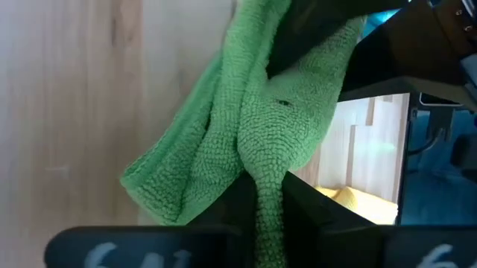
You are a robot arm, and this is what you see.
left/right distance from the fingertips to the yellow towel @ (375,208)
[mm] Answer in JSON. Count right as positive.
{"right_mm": 121}

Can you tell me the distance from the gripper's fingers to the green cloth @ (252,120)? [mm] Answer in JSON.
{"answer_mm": 27}

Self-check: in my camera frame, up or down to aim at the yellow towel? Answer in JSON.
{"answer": "down"}

